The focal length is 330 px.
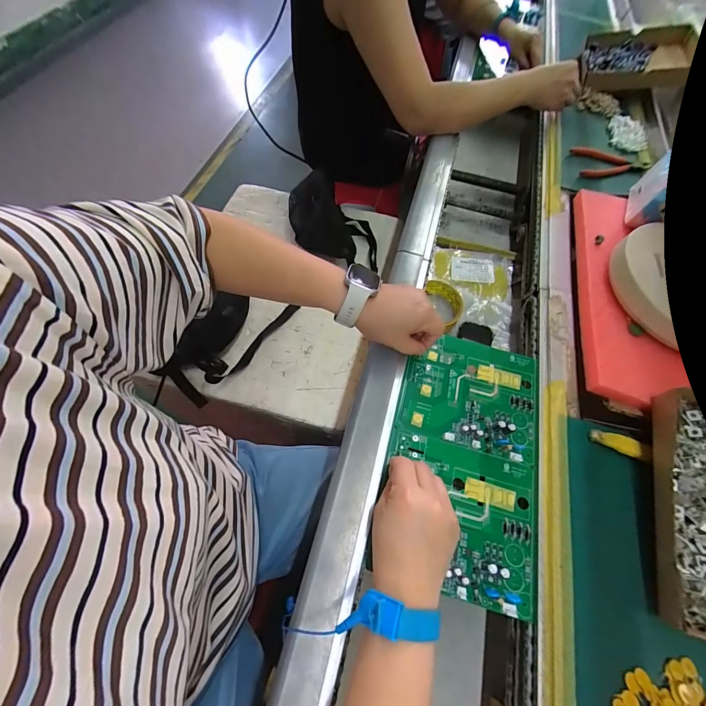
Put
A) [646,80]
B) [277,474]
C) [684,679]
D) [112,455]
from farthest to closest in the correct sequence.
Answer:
1. [646,80]
2. [277,474]
3. [684,679]
4. [112,455]

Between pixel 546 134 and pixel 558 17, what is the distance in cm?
69.1

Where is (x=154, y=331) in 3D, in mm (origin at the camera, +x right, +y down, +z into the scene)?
(-177, -19, 297)

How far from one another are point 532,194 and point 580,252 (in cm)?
21.1

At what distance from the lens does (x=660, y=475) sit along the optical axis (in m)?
0.334

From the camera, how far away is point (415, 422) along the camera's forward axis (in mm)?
382

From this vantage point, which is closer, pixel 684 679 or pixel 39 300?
pixel 39 300

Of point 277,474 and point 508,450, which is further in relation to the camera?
point 277,474

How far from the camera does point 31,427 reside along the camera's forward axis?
0.570 ft

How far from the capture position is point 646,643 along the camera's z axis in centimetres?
29.6

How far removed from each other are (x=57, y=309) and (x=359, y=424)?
26.8 cm

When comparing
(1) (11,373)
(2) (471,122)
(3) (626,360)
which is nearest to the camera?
(1) (11,373)

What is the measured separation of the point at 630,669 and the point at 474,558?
0.145 m

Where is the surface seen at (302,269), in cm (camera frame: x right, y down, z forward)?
(-5.2, -8.5, 34.1)

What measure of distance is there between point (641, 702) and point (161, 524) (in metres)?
0.408

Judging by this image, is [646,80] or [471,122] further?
[646,80]

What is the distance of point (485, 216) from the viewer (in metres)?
0.678

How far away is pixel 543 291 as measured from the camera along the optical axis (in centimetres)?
47.7

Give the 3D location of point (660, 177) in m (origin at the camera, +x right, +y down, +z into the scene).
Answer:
(0.429, -0.246, 0.466)

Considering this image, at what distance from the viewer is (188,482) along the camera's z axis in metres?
0.257

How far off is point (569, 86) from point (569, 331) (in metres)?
0.516

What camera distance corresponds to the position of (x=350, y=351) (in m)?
0.665

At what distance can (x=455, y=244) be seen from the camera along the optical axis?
0.617m
